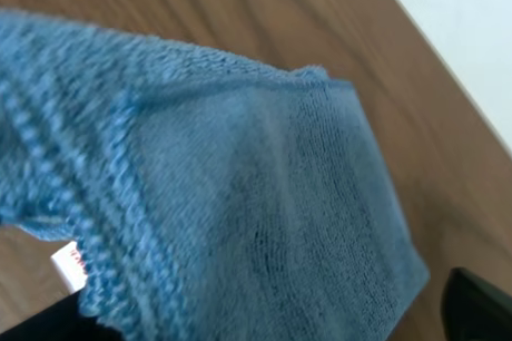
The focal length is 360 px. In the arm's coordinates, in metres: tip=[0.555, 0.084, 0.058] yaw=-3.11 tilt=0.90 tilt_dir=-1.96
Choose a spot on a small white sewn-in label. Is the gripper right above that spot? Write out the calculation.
Small white sewn-in label: at (67, 259)
Spot straight below the gripper: (216, 285)
Offset right in the picture ≈ -0.056 m
Offset up in the picture ≈ 0.008 m
Picture right, in the arm's axes = (cos(yaw), sin(yaw)) = (cos(-3.11), sin(-3.11)) = (-1.000, -0.032)
Picture up, in the arm's axes = (-sin(yaw), cos(yaw)) = (0.032, -1.000)
Move = offset right · picture right + offset up · picture up = -0.056 · (-1.000, -0.032) + 0.008 · (0.032, -1.000) = (0.056, -0.006) m
Target = tip + move = (0.555, 0.084) + (0.056, -0.006) = (0.611, 0.078) m
Distance to move = √(0.056² + (-0.006)²) = 0.056 m
Lined up (within 0.02 m)? 0.056 ≥ 0.02, so no
